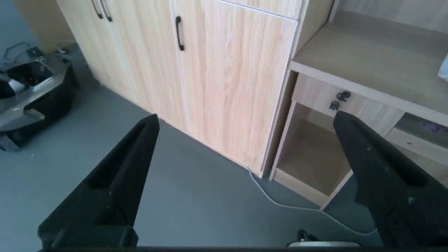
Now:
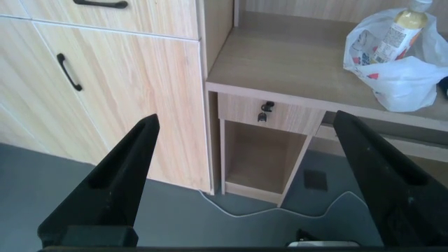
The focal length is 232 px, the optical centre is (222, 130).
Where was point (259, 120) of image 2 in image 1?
[330, 107]
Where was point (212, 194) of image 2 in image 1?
[260, 177]
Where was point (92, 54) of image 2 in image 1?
[203, 20]
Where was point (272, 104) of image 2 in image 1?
[349, 95]
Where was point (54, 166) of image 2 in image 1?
[137, 115]
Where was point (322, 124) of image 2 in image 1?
[395, 126]
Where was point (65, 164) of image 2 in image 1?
[145, 115]
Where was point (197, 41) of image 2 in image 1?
[295, 21]
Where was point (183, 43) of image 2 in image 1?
[282, 21]
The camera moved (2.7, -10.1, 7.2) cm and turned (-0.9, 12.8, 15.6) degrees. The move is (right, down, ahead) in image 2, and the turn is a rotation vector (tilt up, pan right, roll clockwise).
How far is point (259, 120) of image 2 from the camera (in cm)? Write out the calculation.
In image 1: (330, 107)
Lens distortion: small
Corrected for the turn = (330, 107) rotated by (0.9, -12.8, -15.6) degrees = (263, 85)
Disparity in y = 85 - 120 = -35 px
Pixels from centre = 85 - 130 = -45 px
Depth = (focal length × move down - pixels from centre × move ahead) / disparity = (232 × (-10.1) - (-45) × 7.2) / (-35) = (-2343.2 - (-324)) / (-35) = -2019.2 / (-35) = 57.7 cm
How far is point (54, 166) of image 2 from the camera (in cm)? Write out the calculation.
In image 1: (137, 115)
Lens distortion: small
Corrected for the turn = (137, 115) rotated by (0.9, -12.8, -15.6) degrees = (71, 143)
Disparity in y = 143 - 166 = -23 px
Pixels from centre = 143 - 130 = 13 px
Depth = (focal length × move down - pixels from centre × move ahead) / disparity = (232 × (-10.1) - 13 × 7.2) / (-23) = (-2343.2 - 93.6) / (-23) = -2436.8 / (-23) = 105.9 cm
